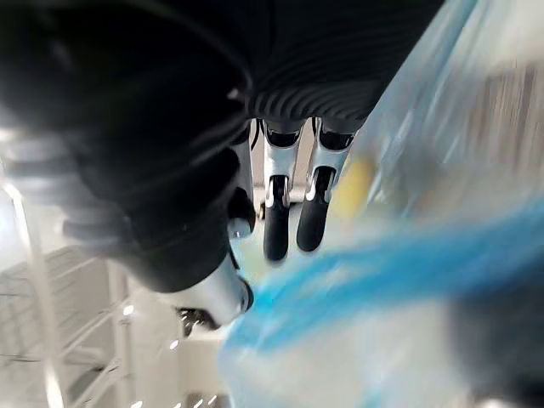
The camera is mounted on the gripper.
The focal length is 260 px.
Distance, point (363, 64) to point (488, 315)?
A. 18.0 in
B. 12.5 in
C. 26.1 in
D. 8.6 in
D

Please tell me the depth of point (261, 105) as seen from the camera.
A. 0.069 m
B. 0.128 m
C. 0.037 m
A

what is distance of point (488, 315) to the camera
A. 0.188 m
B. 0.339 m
A

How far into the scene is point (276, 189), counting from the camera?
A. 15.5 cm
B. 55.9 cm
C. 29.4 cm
A

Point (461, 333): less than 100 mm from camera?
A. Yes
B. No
B

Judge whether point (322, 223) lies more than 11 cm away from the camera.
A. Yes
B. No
A

